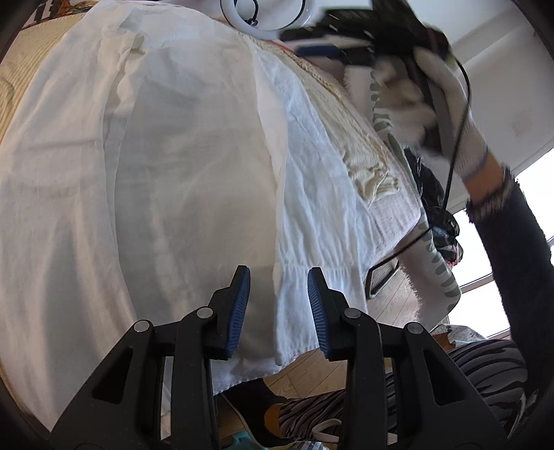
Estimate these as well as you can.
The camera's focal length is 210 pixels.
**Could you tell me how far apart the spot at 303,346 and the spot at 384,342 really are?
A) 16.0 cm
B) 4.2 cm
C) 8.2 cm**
C

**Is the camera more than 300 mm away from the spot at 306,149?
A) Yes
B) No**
B

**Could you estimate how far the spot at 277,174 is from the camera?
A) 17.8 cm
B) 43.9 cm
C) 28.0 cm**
A

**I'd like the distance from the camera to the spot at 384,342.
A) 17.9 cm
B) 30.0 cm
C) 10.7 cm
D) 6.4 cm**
D

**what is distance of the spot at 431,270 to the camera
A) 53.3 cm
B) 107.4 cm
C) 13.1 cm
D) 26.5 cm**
A

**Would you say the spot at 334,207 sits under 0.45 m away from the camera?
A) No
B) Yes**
B

